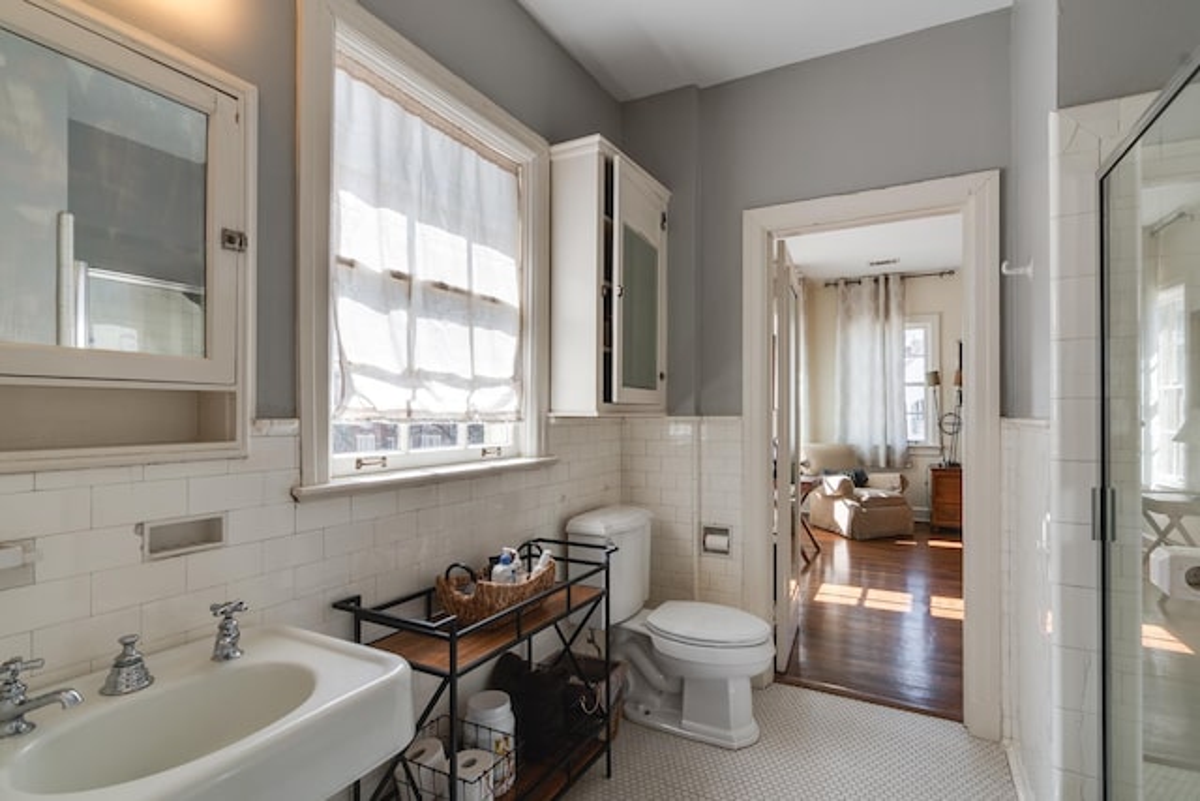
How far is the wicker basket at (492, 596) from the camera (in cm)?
166.6
